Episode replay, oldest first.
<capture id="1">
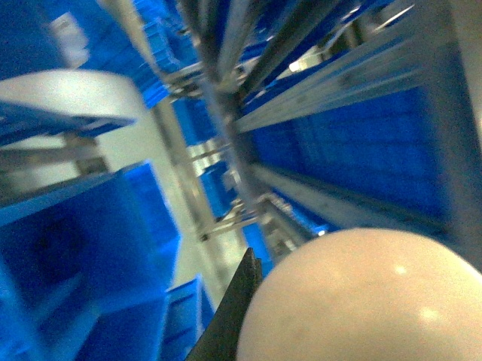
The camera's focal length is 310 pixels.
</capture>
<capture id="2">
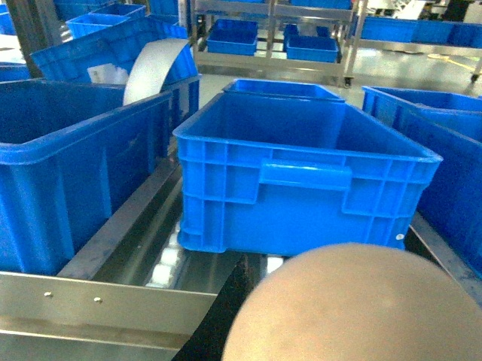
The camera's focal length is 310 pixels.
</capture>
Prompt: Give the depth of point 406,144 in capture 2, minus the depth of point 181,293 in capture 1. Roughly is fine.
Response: -67 centimetres.

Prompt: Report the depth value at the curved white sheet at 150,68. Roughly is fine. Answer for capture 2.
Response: 66 centimetres.

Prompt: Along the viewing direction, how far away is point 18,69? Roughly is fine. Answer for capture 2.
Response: 91 centimetres.

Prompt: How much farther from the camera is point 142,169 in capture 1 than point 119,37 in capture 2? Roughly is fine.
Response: 33 centimetres.

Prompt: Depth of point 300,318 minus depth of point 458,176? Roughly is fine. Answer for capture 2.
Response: -40 centimetres.

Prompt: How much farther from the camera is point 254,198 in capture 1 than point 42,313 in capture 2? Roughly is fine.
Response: 77 centimetres.

